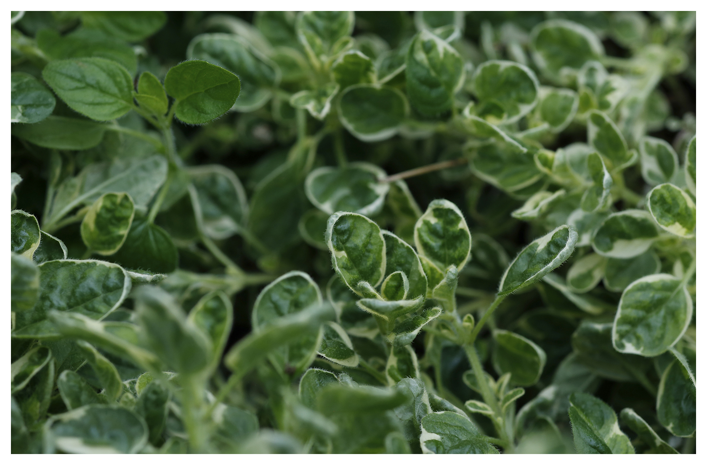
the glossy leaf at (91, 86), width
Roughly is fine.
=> Around 14 mm.
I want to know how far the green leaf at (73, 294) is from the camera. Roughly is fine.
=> Around 177 mm.
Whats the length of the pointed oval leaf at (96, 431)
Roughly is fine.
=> Around 19 mm.
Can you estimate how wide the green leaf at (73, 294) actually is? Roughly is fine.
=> Around 15 mm.
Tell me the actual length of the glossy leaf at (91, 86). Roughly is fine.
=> Around 22 mm.
